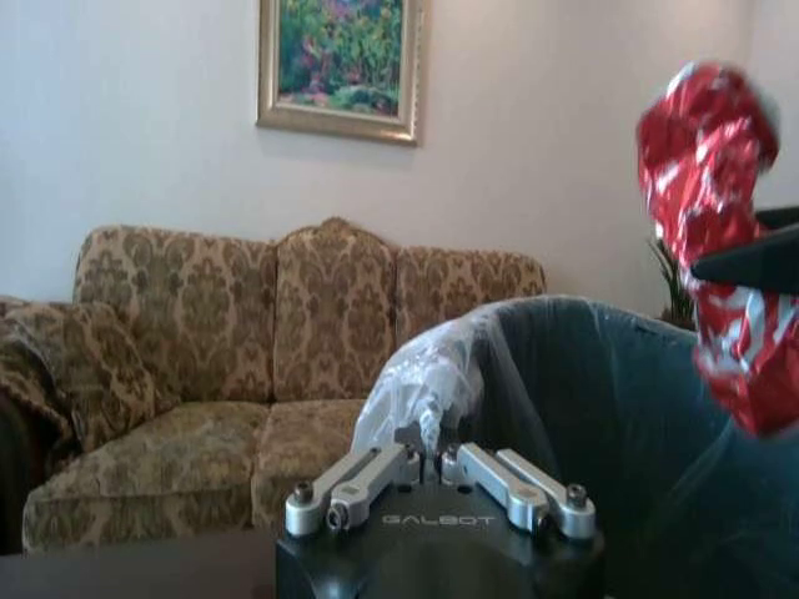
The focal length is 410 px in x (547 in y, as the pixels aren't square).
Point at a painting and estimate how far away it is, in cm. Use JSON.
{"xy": [340, 59], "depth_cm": 204.5}
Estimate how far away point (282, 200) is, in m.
2.027
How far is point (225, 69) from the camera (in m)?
1.940
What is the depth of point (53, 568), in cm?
67.2
